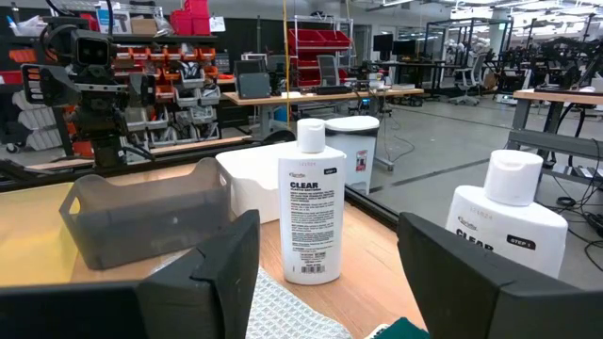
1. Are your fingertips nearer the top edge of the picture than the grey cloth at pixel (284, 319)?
yes
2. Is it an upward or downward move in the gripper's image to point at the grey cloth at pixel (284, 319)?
down
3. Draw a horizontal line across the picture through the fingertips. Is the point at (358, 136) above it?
yes
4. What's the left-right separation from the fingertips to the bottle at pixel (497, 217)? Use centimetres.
right: 11cm
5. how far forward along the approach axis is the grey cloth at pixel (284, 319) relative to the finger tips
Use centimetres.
12cm
